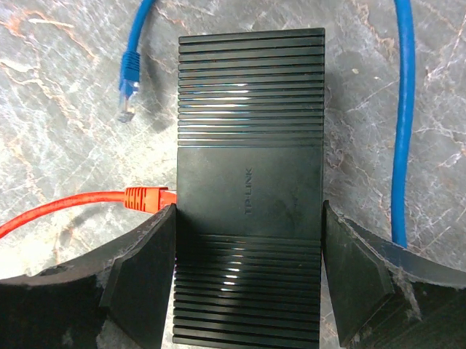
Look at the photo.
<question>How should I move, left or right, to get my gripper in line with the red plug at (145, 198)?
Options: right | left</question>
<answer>left</answer>
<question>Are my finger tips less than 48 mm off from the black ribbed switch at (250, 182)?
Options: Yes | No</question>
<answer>Yes</answer>
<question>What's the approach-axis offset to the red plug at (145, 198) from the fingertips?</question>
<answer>9 mm.</answer>
